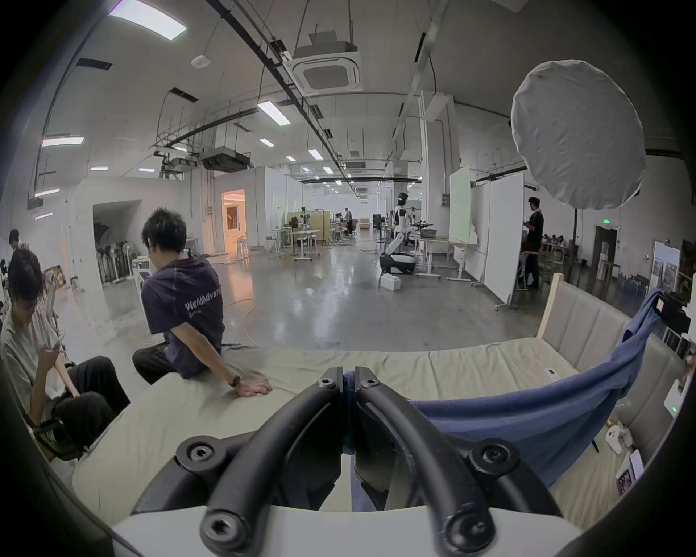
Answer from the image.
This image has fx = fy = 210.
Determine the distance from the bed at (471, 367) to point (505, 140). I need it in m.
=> 7.86 meters
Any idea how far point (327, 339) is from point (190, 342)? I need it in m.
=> 1.43 meters
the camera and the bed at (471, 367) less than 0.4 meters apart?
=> no
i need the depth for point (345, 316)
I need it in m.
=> 2.35 meters
